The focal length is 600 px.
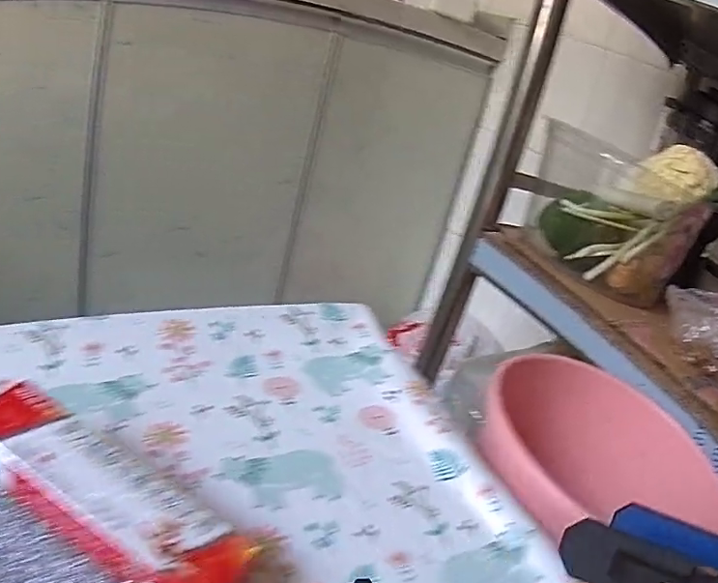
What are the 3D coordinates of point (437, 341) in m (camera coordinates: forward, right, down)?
(0.783, 0.103, 0.064)

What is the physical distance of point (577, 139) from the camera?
2.004 ft

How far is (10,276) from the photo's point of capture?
0.89 m

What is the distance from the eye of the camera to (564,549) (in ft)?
0.53

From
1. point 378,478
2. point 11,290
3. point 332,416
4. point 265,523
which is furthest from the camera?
point 11,290

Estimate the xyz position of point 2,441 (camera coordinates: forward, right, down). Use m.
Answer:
(0.207, -0.146, 0.055)

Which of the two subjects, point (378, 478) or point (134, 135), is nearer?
point (378, 478)

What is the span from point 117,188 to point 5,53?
0.30 meters

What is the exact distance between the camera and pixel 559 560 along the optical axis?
28.0 cm

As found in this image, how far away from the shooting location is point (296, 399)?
0.35 meters

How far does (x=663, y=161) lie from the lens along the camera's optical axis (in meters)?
0.61

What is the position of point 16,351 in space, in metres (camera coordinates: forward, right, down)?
(0.309, -0.199, 0.027)

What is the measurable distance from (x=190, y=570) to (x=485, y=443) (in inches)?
9.30

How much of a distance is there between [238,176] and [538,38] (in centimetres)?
59.5

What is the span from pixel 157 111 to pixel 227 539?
0.84 meters

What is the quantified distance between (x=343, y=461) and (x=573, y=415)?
279 millimetres

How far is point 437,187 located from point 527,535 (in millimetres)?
1049

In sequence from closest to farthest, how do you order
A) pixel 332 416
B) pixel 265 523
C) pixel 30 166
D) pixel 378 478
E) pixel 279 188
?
pixel 265 523 → pixel 378 478 → pixel 332 416 → pixel 30 166 → pixel 279 188

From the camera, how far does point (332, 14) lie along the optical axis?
0.98m

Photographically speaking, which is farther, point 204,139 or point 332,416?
point 204,139

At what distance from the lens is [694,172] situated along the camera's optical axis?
592mm

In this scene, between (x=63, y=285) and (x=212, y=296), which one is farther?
(x=212, y=296)

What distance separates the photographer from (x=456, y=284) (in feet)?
2.46
